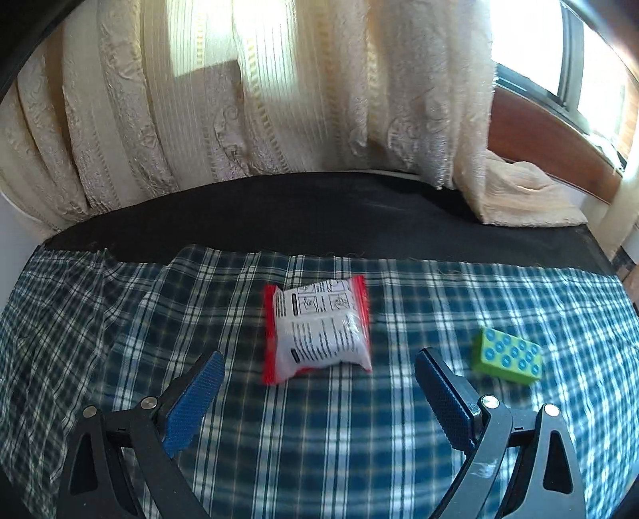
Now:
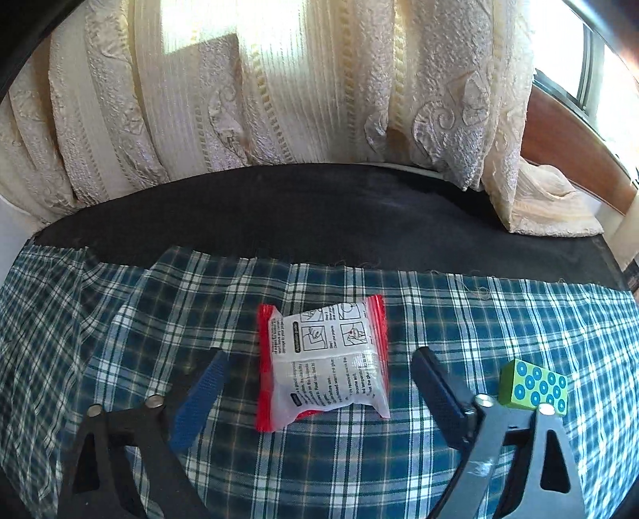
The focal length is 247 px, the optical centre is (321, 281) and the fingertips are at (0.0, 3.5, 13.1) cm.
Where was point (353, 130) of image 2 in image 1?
[339, 143]
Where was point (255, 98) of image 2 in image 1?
[256, 118]
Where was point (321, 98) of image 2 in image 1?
[311, 117]
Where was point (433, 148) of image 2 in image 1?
[406, 155]
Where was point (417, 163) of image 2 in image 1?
[397, 168]
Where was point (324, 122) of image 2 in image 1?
[314, 137]
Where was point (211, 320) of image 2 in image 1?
[225, 301]
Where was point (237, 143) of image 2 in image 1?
[240, 156]
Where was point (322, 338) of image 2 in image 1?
[314, 305]
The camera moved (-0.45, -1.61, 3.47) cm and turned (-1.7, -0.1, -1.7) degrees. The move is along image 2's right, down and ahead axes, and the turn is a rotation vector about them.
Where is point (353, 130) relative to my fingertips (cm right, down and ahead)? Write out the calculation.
Match in image 1: (339, 143)
Lens distortion: too large to triangulate
Depth ≈ 18.0 cm
Right of the camera ≈ 2.8 cm
Down from the camera ≈ -12.8 cm
Offset = (right, down, depth) - fingertips = (2.8, -12.8, 18.0) - (0.0, 3.5, 13.1) = (2.8, -16.3, 4.9) cm
Between the fingers? no
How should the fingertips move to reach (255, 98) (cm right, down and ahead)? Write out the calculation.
Match in image 1: (256, 118)
Lens distortion: too large to triangulate
Depth ≈ 15.4 cm
Right of the camera ≈ -5.3 cm
Down from the camera ≈ -14.8 cm
Offset = (right, down, depth) - fingertips = (-5.3, -14.8, 15.4) - (0.0, 3.5, 13.1) = (-5.3, -18.3, 2.3) cm
Between the fingers? no
